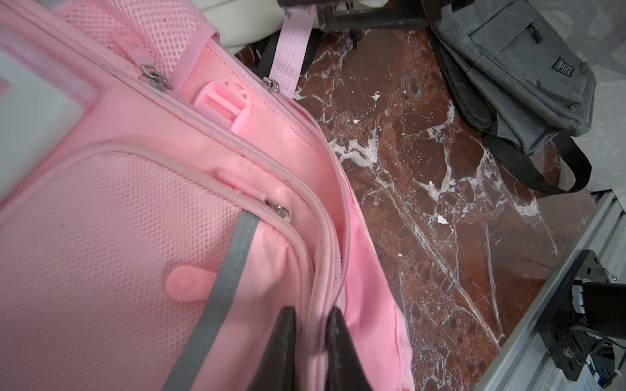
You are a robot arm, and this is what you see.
Between the surface at (482, 92) and the surface at (459, 298), the nearer to the camera turns out to be the surface at (459, 298).
The estimated distance from the surface at (459, 298) to the surface at (388, 150) is 17.5 cm.
From the lens, the surface at (357, 166) is about 23.4 cm away.
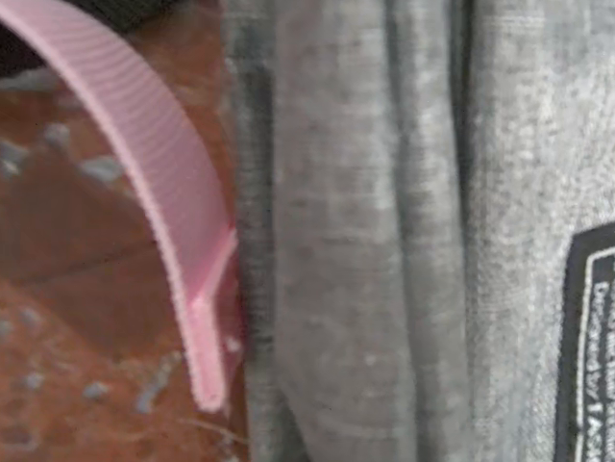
The estimated distance from the surface at (0, 218) to the surface at (80, 391) is 2.6 cm.
From the lens, the surface at (557, 400) is about 9.9 cm away.
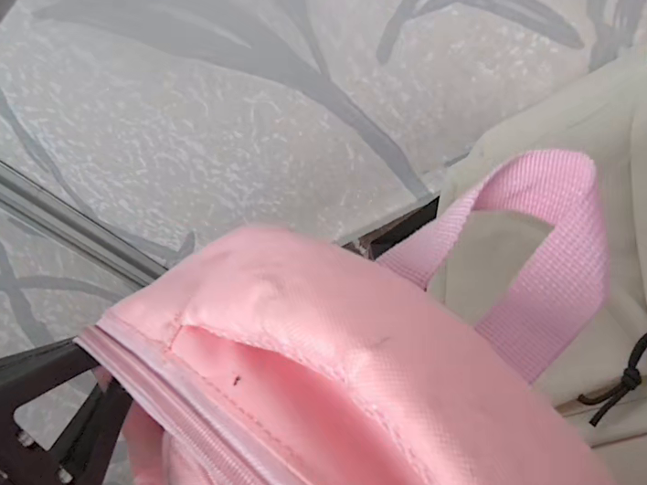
The estimated distance from the surface at (37, 98) to the surface at (74, 142) is 5.4 cm.
From the lens, the surface at (383, 33) is about 55.7 cm away.
